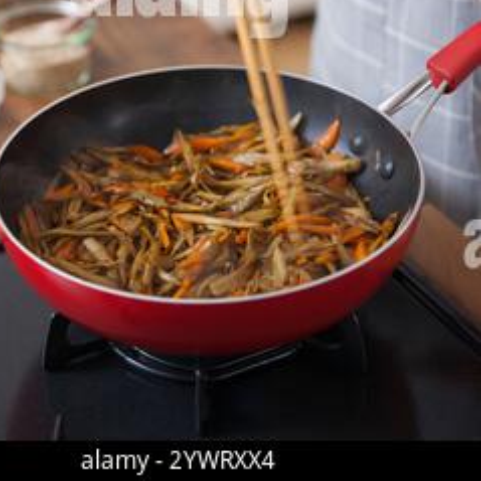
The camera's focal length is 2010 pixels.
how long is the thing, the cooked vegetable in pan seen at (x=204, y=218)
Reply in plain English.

The physical length of the cooked vegetable in pan seen at (x=204, y=218) comes to roughly 8.9 inches.

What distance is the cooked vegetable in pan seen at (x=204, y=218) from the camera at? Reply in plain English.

The distance from the camera to the cooked vegetable in pan seen at (x=204, y=218) is 47.2 inches.

